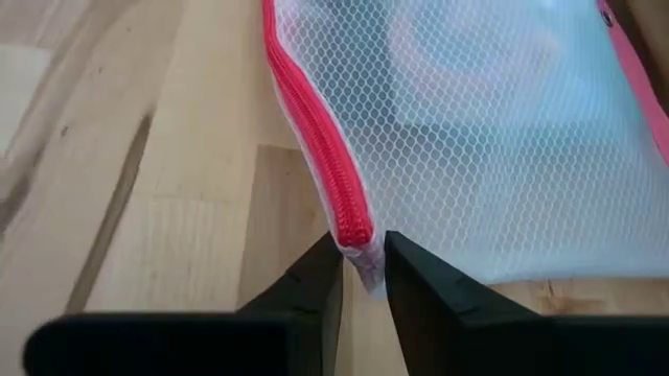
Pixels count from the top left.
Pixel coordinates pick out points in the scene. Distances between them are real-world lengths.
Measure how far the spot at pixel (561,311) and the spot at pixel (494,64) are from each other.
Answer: Approx. 0.120m
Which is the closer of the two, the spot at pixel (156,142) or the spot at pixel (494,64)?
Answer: The spot at pixel (156,142)
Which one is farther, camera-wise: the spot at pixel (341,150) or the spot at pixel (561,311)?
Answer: The spot at pixel (561,311)
